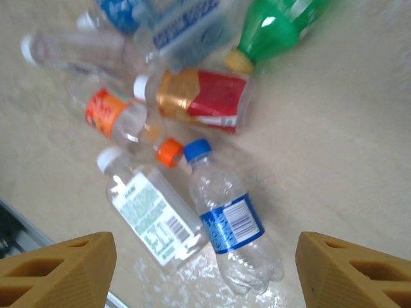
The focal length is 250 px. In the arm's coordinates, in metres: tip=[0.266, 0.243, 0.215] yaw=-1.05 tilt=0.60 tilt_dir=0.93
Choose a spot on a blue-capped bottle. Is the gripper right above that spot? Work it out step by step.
Blue-capped bottle: pixel (228, 218)
Spot straight below the gripper: (250, 199)
Error right in the picture ≈ -0.019 m
Error up in the picture ≈ -0.017 m
Picture right, in the arm's axes = (cos(yaw), sin(yaw)) = (cos(-1.05), sin(-1.05)) = (0.498, -0.867)
Picture up, in the arm's axes = (-sin(yaw), cos(yaw)) = (0.867, 0.498)
Move = error right × picture right + error up × picture up = -0.019 × (0.498, -0.867) + (-0.017) × (0.867, 0.498) = (-0.024, 0.008) m
Goal = tip + move = (0.266, 0.243) + (-0.024, 0.008) = (0.242, 0.251) m
Length of the move = √((-0.024)² + 0.008²) = 0.025 m
Lined up (within 0.02 m)? 0.025 ≥ 0.02, so no
